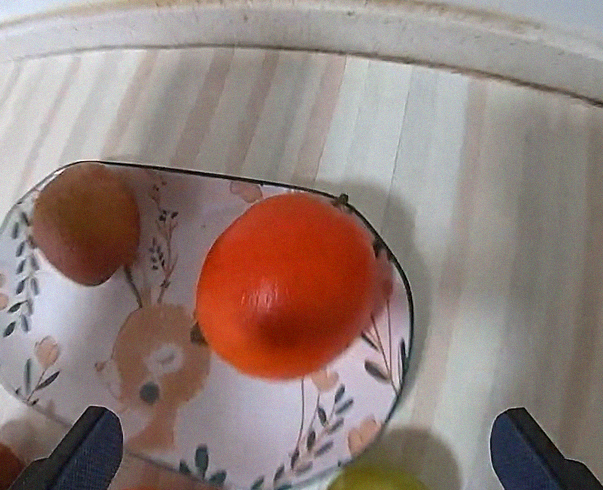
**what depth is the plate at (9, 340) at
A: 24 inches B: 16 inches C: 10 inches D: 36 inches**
C

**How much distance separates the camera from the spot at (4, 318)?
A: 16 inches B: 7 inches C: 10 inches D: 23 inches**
C

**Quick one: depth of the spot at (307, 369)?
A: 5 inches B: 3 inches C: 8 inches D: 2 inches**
C

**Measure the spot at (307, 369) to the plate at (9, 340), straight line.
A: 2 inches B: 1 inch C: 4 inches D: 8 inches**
D

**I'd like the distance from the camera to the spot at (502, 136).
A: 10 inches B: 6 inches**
A

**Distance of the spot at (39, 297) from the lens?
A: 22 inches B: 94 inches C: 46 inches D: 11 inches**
D

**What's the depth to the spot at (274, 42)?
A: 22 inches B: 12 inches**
B

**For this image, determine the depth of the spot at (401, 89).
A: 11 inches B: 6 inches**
A

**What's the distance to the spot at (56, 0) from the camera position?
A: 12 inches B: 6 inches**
A

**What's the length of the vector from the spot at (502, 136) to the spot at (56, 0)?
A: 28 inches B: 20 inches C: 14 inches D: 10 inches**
C

